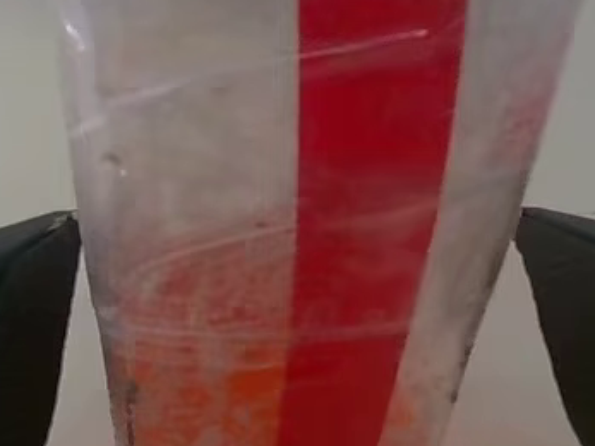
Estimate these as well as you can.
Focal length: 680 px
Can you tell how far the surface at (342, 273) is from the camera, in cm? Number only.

6.6

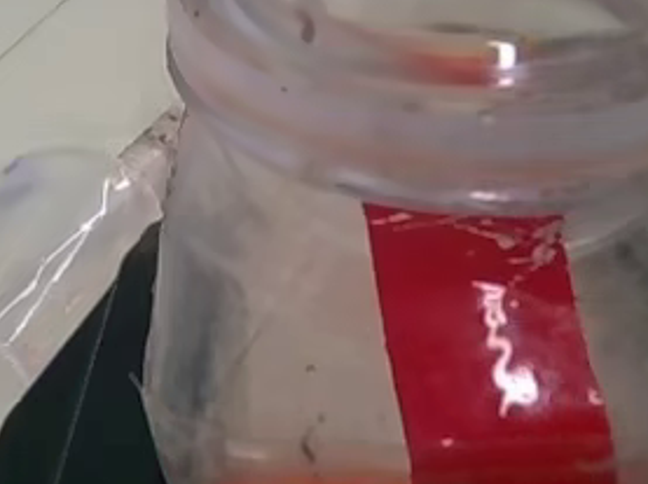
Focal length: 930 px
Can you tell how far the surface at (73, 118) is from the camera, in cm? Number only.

41.0

